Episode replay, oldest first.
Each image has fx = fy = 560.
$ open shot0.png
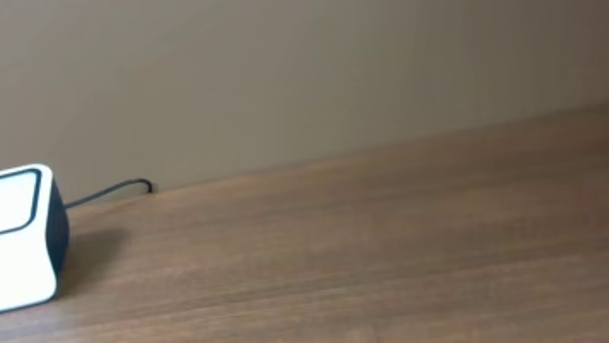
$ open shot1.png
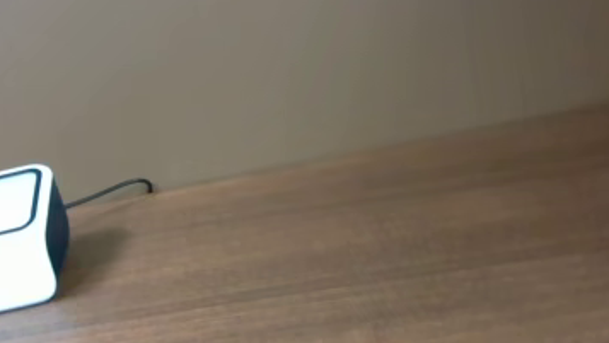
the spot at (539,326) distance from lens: 35.1 cm
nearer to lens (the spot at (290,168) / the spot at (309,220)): the spot at (309,220)
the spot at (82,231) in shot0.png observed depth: 56.0 cm
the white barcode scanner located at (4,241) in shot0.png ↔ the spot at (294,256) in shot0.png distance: 24.3 cm
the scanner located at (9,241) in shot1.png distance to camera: 43.2 cm
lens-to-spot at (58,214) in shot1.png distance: 50.3 cm
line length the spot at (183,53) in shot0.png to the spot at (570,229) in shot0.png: 38.2 cm
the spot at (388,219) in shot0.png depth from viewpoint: 49.1 cm
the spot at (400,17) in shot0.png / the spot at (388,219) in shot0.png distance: 21.3 cm
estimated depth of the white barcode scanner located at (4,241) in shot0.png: 43.2 cm
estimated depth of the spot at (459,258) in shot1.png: 42.5 cm
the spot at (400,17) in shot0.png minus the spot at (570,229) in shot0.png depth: 13.5 cm
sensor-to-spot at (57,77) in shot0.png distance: 55.4 cm
